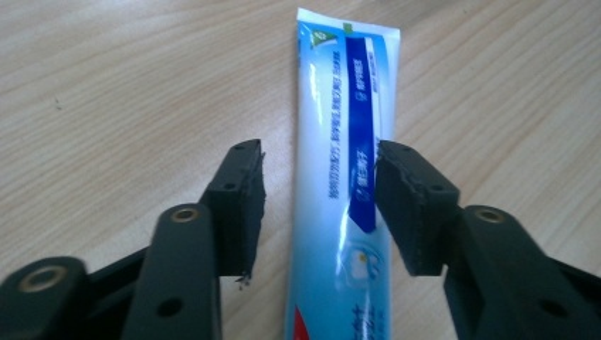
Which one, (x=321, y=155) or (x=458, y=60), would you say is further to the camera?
(x=458, y=60)

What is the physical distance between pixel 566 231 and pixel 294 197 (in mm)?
140

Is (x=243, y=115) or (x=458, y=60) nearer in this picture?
(x=243, y=115)

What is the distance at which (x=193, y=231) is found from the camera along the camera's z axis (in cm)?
6.9

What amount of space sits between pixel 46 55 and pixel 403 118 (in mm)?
184

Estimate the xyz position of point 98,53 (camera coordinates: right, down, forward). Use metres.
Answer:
(-0.103, -0.060, 0.155)

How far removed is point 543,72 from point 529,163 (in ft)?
0.214

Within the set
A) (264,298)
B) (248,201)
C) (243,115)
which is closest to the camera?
(248,201)

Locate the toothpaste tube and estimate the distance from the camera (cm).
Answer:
(347, 177), 12.5 cm

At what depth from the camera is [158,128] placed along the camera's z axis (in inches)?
5.78

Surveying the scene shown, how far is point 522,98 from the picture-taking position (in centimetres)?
17.9

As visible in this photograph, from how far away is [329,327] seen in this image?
0.105 meters

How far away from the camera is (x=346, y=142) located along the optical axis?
131 millimetres

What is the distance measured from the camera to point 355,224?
0.116m

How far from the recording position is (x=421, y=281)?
5.49 inches

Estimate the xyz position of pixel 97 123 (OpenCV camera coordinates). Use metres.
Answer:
(-0.096, -0.022, 0.144)

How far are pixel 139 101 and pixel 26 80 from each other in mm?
53

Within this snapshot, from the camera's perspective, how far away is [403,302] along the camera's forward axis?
135mm
